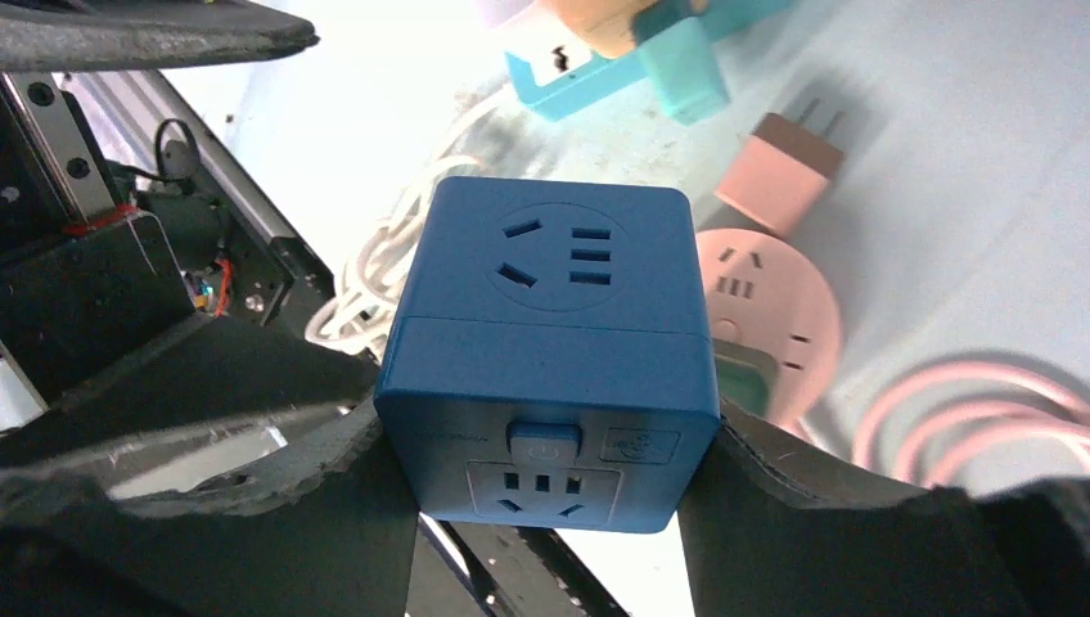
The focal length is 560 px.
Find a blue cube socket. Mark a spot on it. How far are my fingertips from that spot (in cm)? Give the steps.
Where the fingertips would meet: pixel (546, 375), depth ~ 14.9 cm
Blue cube socket: pixel (546, 401), depth ~ 9.0 cm
Forward = object depth - fingertip depth = 9.0 - 14.9 = -5.9 cm
Right of the fingertips ~ 0.0 cm
Down from the fingertips ~ -0.3 cm
Total distance = sqrt(forward**2 + right**2 + down**2) = sqrt((-5.9)**2 + 0.0**2 + (-0.3)**2) = 5.9 cm
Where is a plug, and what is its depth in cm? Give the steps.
Position in the image: (788, 161)
Edges: (751, 136), (827, 185)
Size in the image = sqrt((827 - 751)**2 + (185 - 136)**2) = 90 px
Actual size ~ 4.0 cm
Depth = focal length * actual size / size in the image = 560 * 4.0 / 90 = 24.9 cm
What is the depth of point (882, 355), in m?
0.258
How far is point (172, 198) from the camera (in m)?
0.433
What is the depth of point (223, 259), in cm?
45.6
